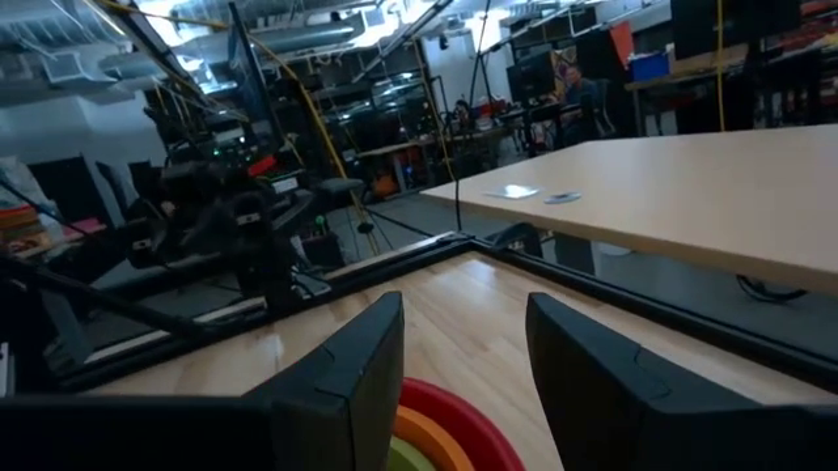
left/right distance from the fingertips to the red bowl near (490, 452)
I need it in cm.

2.2 to the right

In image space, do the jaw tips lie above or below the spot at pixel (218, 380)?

above

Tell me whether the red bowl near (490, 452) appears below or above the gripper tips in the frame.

below

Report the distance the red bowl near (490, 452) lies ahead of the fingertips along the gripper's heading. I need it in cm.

5.8

